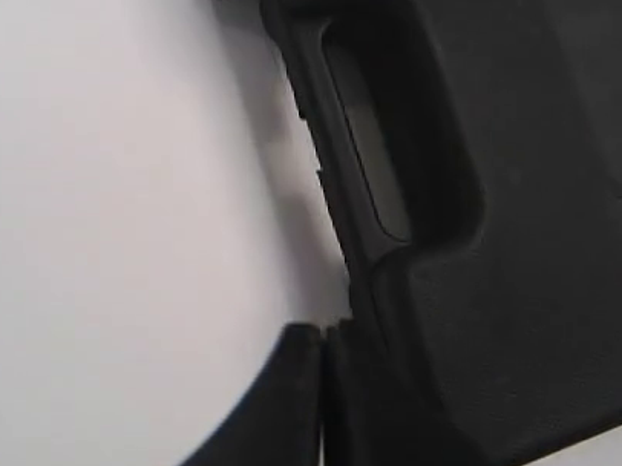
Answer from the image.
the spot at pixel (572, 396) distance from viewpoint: 281 millimeters
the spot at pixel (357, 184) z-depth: 292 millimeters
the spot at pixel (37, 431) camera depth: 288 millimeters
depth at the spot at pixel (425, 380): 270 millimeters
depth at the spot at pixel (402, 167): 315 millimeters
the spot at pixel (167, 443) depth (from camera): 298 millimeters
